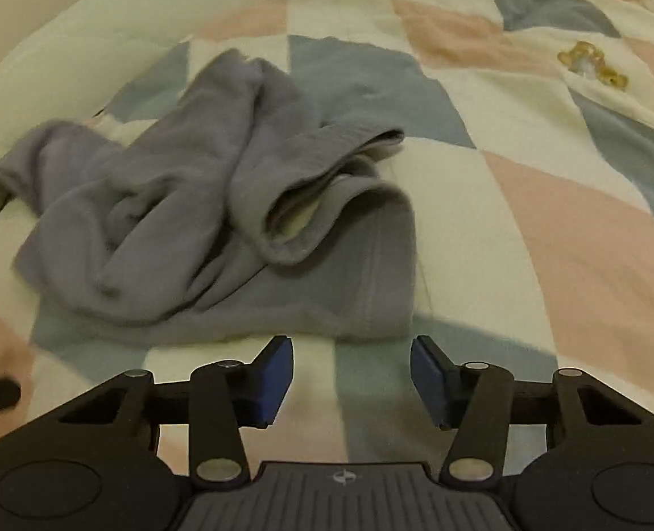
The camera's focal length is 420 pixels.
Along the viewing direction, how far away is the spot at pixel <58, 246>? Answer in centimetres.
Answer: ~28.6 cm
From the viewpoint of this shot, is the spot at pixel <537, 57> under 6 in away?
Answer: no
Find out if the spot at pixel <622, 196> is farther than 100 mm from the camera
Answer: yes
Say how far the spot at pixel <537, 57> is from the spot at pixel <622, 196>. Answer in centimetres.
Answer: ~16.7 cm
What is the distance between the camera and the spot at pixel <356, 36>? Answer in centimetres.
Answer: ~35.9 cm
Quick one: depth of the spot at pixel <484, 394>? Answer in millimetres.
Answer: ~81 mm
